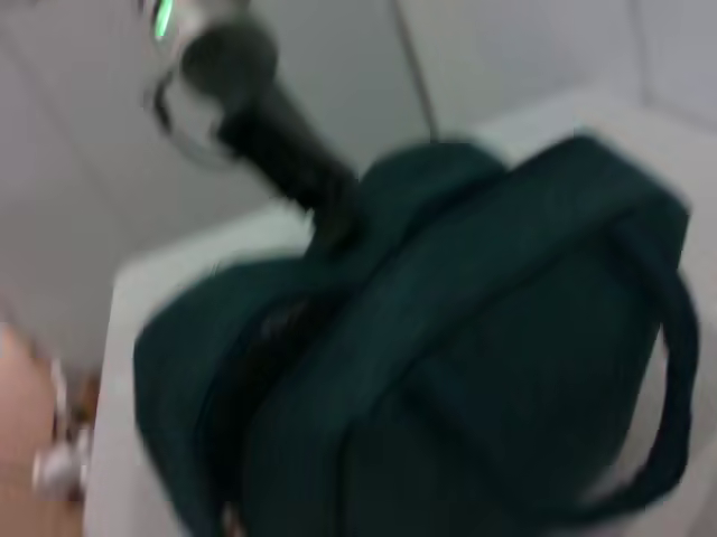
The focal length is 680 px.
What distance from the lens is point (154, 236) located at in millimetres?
1587

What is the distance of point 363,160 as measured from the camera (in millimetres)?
1533

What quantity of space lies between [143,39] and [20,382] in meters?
0.910

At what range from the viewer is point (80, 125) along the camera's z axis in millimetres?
1426

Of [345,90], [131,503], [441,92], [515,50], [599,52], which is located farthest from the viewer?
[345,90]

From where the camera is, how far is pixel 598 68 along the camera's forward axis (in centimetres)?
66.4

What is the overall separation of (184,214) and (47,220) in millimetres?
295

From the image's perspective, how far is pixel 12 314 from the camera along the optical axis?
164.4cm

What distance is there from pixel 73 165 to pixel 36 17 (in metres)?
0.306

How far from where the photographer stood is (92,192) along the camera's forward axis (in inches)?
59.46

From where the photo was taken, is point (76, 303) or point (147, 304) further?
point (76, 303)

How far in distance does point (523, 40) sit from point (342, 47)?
2.216 feet

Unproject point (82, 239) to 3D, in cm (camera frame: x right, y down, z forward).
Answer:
(-65.1, -7.0, 156.7)

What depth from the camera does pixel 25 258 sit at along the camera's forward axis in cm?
157.1

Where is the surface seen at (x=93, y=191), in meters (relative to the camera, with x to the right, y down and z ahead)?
(-0.602, -0.174, 1.509)

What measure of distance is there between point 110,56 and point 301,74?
379 millimetres

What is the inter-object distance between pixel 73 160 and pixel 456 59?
88.9 centimetres

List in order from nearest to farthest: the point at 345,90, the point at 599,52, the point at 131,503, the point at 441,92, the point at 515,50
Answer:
1. the point at 131,503
2. the point at 599,52
3. the point at 515,50
4. the point at 441,92
5. the point at 345,90

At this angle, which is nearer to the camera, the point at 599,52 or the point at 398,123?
the point at 599,52

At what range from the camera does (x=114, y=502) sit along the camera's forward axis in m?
0.462

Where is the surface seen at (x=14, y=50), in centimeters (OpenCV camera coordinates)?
(-68.5, -42.8, 133.0)

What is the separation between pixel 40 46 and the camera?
133.2cm

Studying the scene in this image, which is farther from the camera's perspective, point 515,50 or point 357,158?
point 357,158
